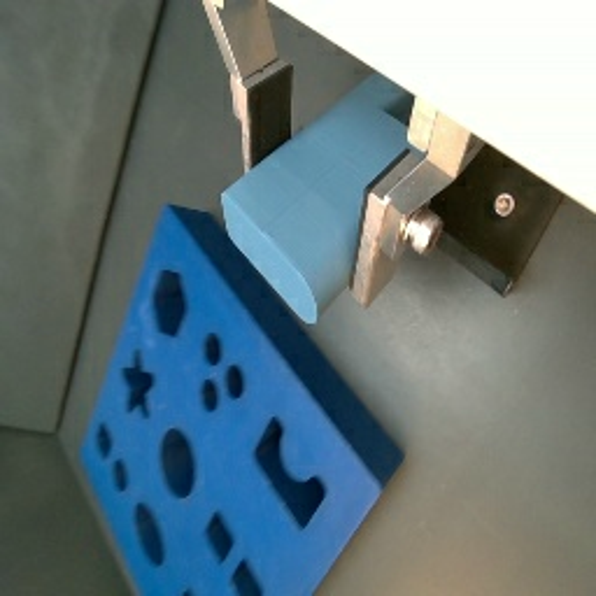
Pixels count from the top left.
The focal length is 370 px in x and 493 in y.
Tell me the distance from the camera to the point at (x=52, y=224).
40.6 cm.
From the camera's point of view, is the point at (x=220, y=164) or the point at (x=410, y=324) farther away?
The point at (x=220, y=164).
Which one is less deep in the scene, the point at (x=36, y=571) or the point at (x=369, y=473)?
The point at (x=369, y=473).
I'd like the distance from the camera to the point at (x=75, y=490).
45.8 cm.
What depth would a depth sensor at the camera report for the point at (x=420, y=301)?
23.9 cm.
